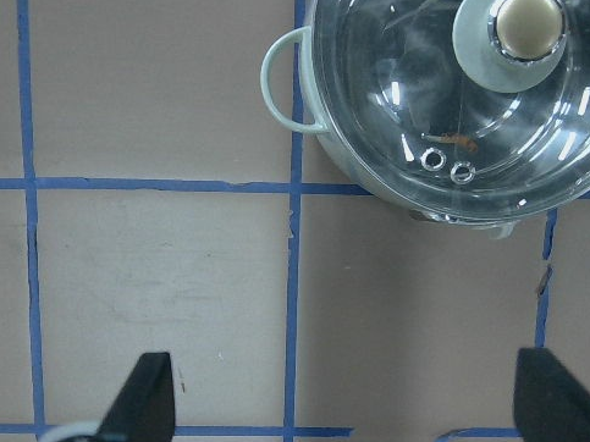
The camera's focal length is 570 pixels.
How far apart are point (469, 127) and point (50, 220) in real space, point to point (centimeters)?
37.7cm

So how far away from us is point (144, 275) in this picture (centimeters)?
53.1cm

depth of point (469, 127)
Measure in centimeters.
46.6cm

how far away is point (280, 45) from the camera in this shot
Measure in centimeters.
38.9cm

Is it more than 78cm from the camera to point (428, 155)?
no

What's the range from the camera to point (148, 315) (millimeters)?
537mm

